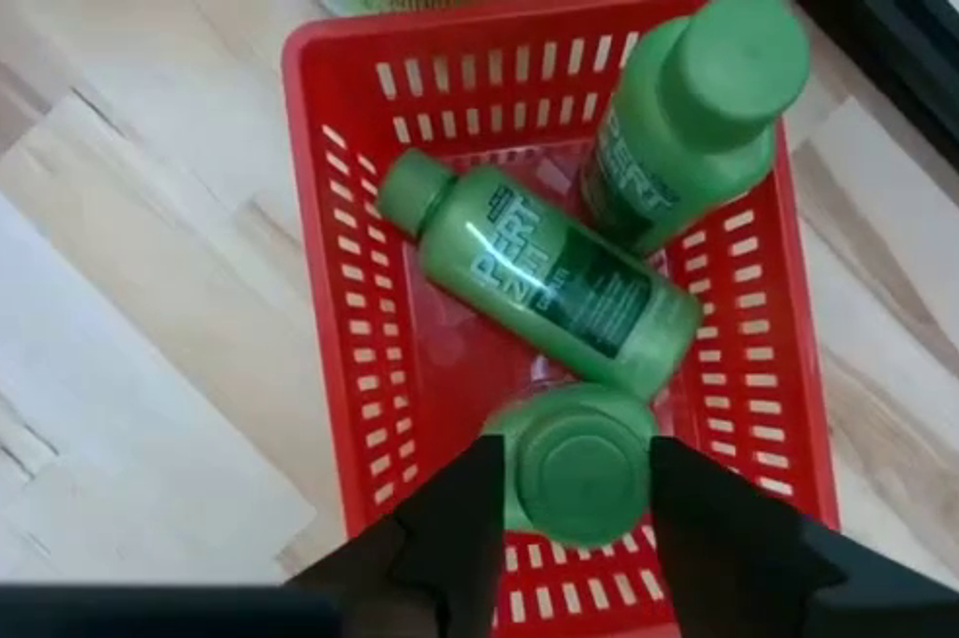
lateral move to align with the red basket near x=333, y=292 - Left: 52 millimetres
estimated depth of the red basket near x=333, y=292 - 142 millimetres
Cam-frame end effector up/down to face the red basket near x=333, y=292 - Up
